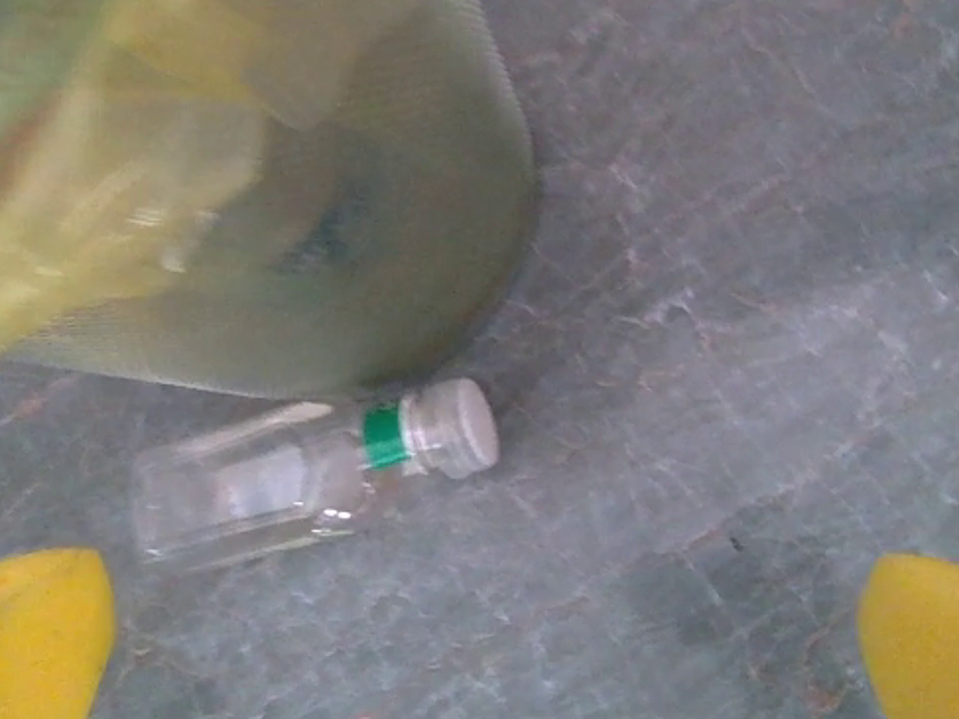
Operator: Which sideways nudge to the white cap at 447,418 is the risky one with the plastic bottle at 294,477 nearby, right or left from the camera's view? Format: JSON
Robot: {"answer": "left"}
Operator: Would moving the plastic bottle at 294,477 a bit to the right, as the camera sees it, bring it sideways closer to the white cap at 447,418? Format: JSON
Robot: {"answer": "yes"}
